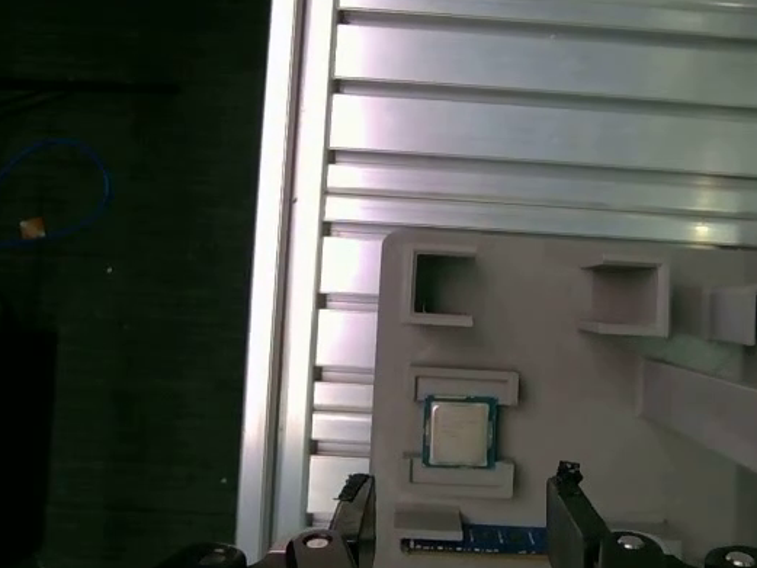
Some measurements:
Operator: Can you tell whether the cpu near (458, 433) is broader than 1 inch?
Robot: yes
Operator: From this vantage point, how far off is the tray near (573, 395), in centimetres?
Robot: approx. 31.1 centimetres
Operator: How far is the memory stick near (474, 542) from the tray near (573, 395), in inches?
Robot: approx. 3.6 inches
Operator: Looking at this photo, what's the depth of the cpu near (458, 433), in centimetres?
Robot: approx. 29.6 centimetres
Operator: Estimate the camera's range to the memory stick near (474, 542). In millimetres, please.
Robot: approx. 290 millimetres
